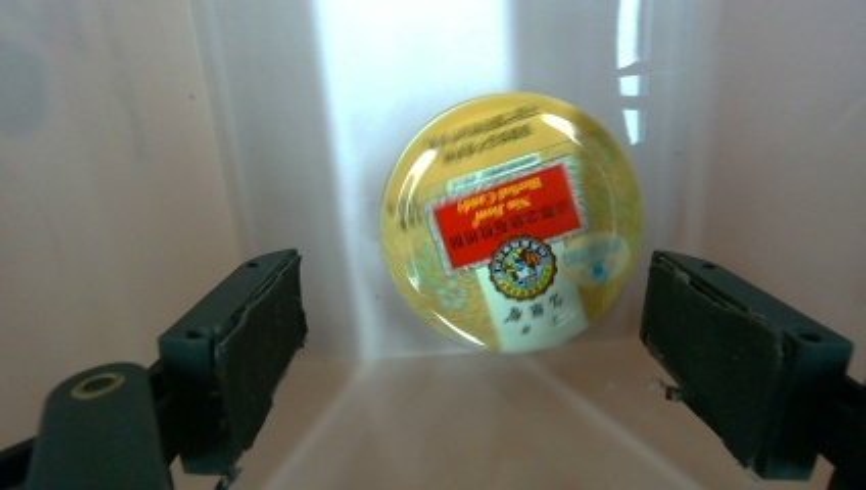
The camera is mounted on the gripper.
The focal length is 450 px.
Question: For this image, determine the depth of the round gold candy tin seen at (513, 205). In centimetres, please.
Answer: Close to 11.7 cm.

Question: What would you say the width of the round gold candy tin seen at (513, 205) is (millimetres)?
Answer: I'd estimate 70 mm.

